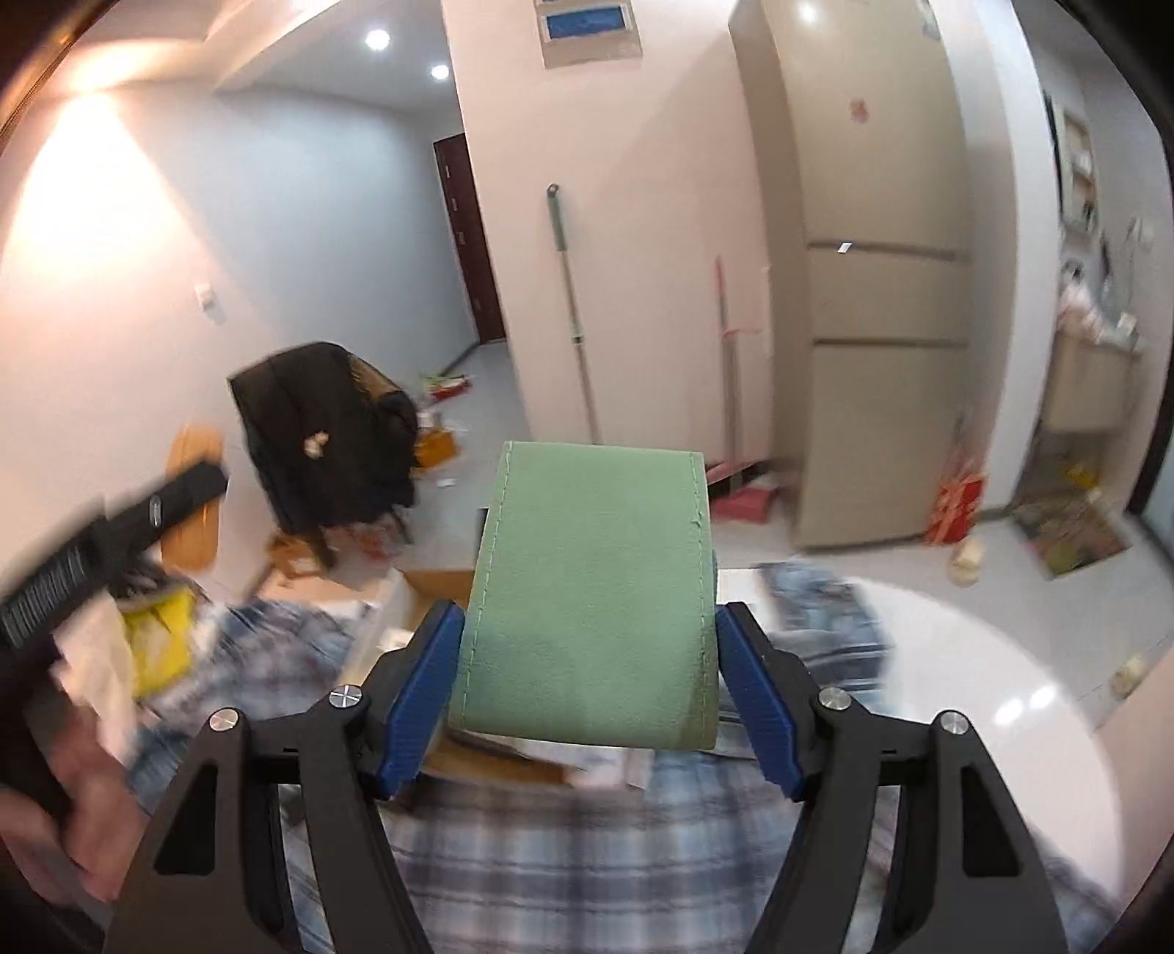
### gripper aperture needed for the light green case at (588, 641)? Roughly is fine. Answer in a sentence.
The width across the light green case at (588, 641) works out to 3 inches.

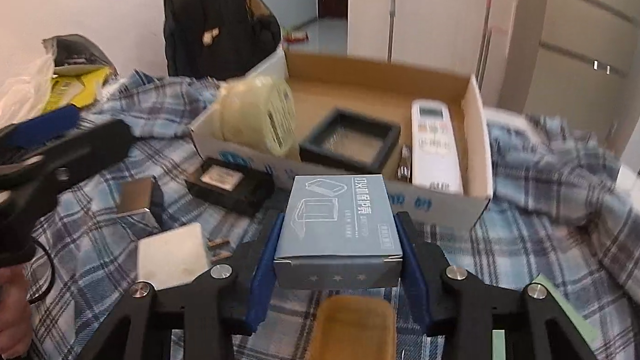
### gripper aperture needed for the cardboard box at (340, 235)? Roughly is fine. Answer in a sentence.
The width across the cardboard box at (340, 235) works out to 2 inches.

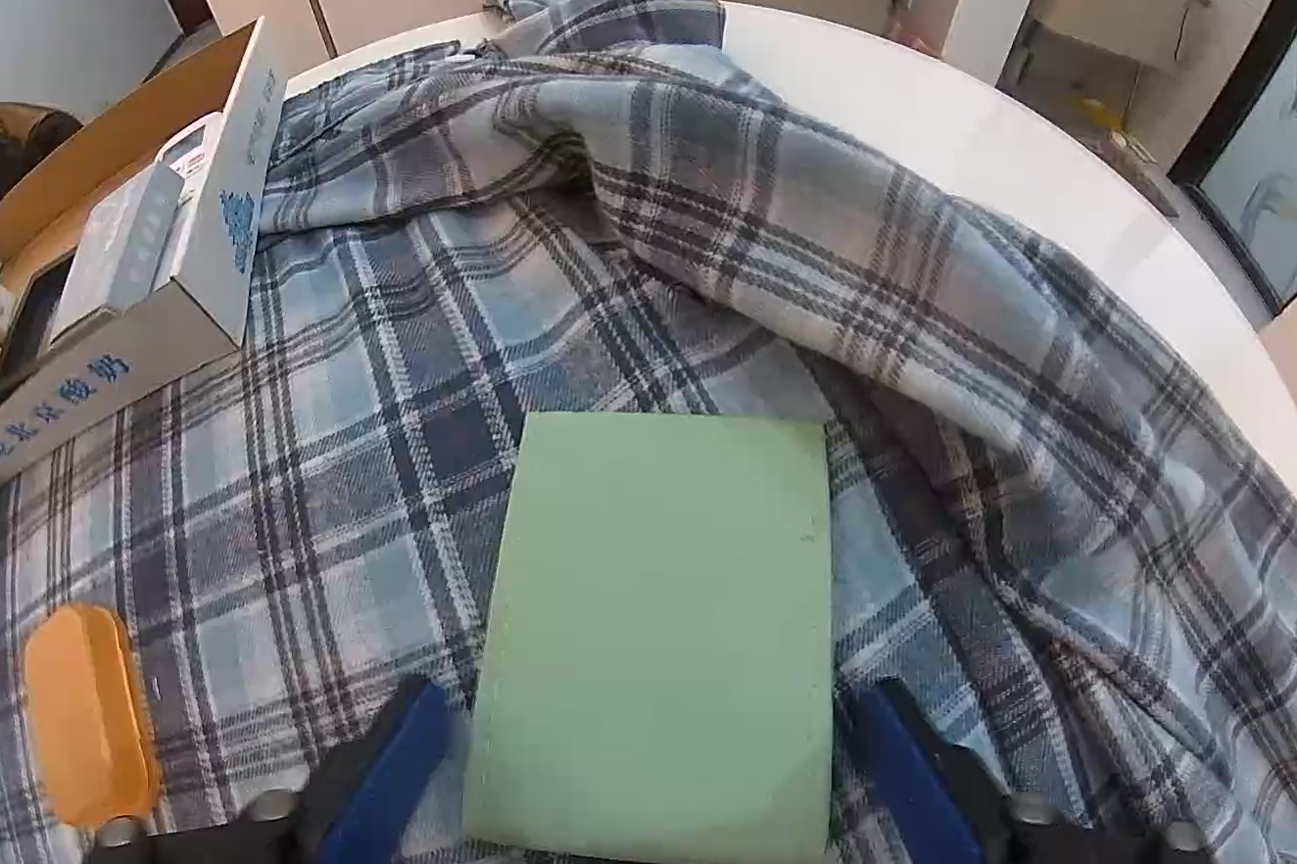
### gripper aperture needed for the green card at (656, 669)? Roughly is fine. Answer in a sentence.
The width across the green card at (656, 669) works out to 3 inches.

